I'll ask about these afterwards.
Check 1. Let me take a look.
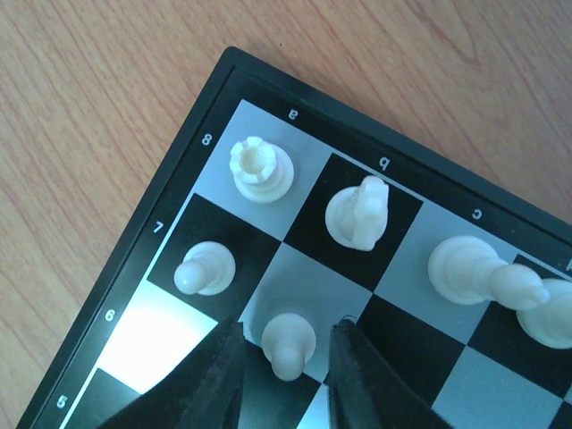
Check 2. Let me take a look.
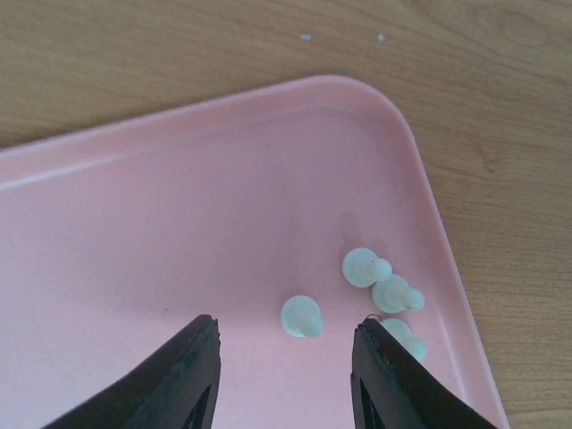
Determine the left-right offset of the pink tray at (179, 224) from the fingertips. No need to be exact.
left 43 mm
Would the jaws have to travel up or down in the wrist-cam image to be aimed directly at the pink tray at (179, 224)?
up
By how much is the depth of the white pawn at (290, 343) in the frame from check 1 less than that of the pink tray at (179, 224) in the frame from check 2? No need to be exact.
44 mm
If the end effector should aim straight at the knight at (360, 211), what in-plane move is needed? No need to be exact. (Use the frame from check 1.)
right 16 mm; up 38 mm
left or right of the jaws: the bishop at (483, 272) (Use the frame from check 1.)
right
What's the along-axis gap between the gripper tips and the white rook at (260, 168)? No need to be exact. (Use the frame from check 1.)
about 7 mm
